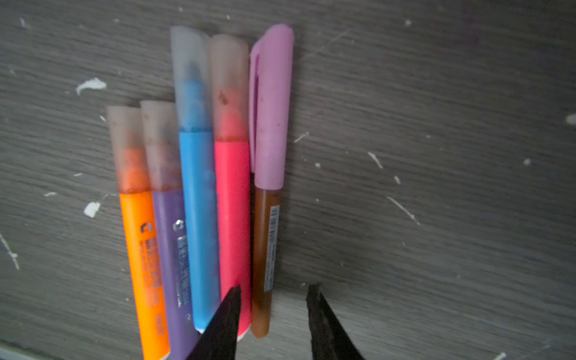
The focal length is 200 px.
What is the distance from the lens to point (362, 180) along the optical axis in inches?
3.69

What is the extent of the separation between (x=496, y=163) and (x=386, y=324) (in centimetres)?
9.0

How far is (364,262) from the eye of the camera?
0.103 metres

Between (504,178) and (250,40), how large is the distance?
0.404ft

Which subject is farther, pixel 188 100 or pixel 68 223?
pixel 68 223

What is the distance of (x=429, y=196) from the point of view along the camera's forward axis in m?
0.092

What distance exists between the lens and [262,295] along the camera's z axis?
0.338ft

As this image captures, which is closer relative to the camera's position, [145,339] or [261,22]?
[261,22]

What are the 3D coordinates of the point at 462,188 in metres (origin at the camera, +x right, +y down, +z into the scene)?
(0.083, 0.003, 0.090)

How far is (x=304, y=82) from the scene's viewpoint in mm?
87

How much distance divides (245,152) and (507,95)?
0.108 metres

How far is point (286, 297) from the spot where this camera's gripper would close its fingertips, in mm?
22

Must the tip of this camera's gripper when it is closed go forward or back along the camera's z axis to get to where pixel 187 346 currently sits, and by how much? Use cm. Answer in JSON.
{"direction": "forward", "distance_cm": 1.9}

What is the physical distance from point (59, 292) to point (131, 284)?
0.053 meters

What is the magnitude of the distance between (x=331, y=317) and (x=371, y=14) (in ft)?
0.356

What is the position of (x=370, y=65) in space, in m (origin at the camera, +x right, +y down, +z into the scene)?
(0.038, -0.045, 0.083)

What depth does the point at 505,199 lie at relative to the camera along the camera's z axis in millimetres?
89

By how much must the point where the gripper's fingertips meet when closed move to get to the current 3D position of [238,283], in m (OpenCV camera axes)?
(-0.018, -0.004, 0.005)

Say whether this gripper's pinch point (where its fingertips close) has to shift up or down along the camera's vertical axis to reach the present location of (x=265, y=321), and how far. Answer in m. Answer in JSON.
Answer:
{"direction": "down", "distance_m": 0.019}

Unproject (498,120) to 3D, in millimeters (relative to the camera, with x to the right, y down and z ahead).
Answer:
(91, -24, 83)

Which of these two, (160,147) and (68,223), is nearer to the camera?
(160,147)

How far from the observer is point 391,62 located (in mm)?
82

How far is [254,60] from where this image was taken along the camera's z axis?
0.079 meters

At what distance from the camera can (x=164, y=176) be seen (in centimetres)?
9.2

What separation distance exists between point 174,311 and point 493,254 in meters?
0.161
